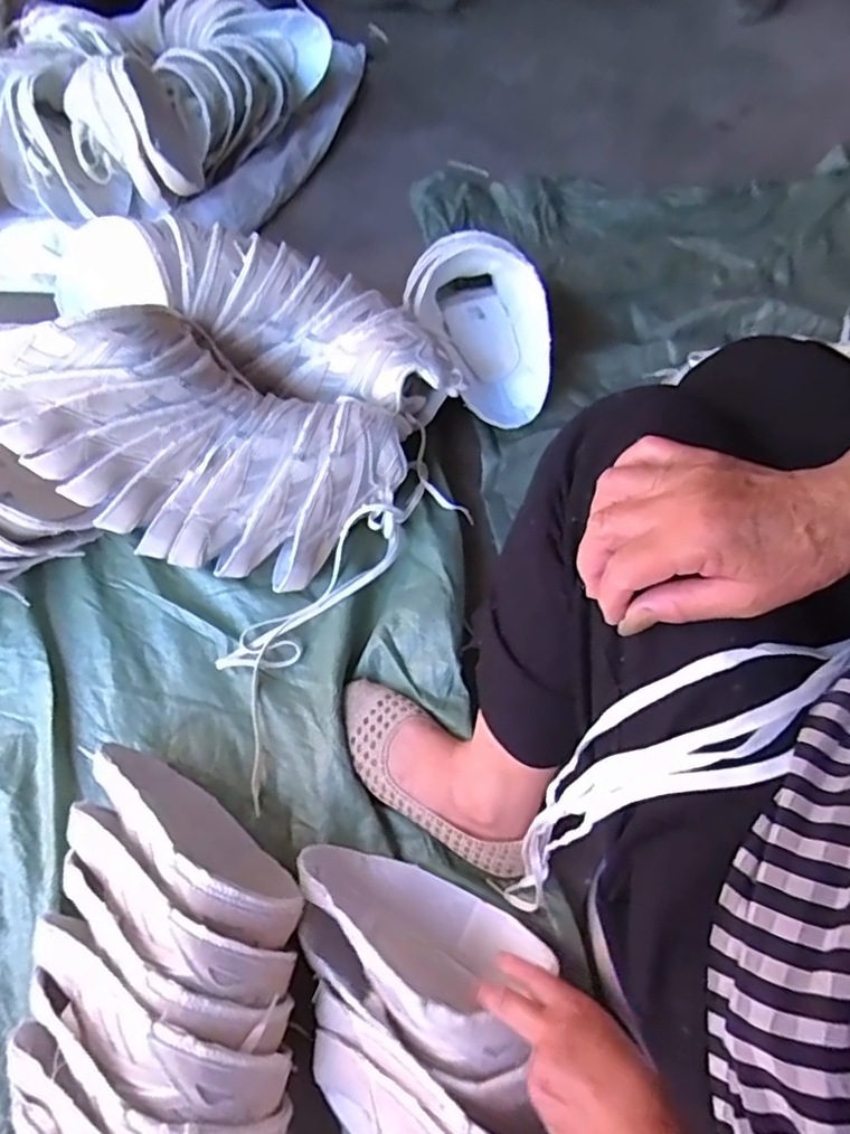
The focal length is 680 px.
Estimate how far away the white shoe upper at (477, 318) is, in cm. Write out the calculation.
Edge pixels: (433, 243), (539, 413)
Real size ~ 26.0 cm
Size in the image = sqrt((539 - 433)**2 + (413 - 243)**2) = 200 px
Distance = focal length * real size / size in the image = 680 * 26.0 / 200 = 88.4 cm
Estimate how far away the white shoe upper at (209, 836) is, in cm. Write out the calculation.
Edge pixels: (96, 750), (287, 942)
Real size ~ 23.7 cm
Size in the image = sqrt((287 - 96)**2 + (942 - 750)**2) = 271 px
Distance = focal length * real size / size in the image = 680 * 23.7 / 271 = 59.5 cm
